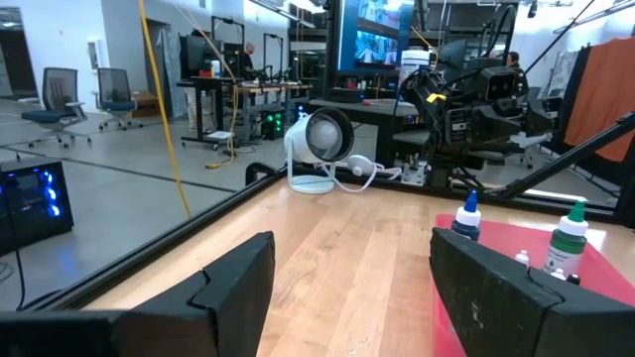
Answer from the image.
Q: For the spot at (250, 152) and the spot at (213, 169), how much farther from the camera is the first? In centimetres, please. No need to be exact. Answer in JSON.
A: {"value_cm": 61}
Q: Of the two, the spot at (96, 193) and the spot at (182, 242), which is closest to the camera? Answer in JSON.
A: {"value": "spot at (182, 242)"}
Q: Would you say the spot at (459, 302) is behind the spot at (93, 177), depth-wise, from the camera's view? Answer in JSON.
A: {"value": false}
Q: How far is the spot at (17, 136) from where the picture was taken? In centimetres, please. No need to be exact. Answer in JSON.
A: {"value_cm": 329}
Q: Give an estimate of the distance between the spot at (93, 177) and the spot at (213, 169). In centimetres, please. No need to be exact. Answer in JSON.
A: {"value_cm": 97}
